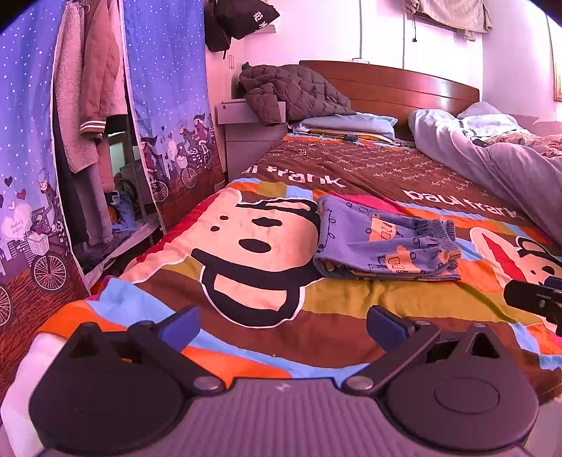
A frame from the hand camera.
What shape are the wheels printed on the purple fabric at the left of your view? Round, with spokes
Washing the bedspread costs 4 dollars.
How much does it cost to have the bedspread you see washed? Washing the bedspread costs 4 dollars.
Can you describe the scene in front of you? I see a bedroom with a bed covered by a bright, striped bedspread with cartoon faces on it, and a folded purple and orange cloth lying on top. On the left, clothes hang on a rack between purple printed fabric panels. A dark puffy jacket lies near the head of the bed, and my black gripper is at the bottom of the view.
Order the blue patterned pants at 382,243 and the colourful bedspread at 267,309 by distance to the camera: which is closest? the colourful bedspread
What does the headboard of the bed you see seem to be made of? Brown wood
Is the separation between the spot at 458,315 and the camera under 59 centimetres? Yes or no? yes
How far away from the viewer does the wooden headboard at 403,88 sit? No need to be exact. Don't use digits. one hundred fifty-five centimetres
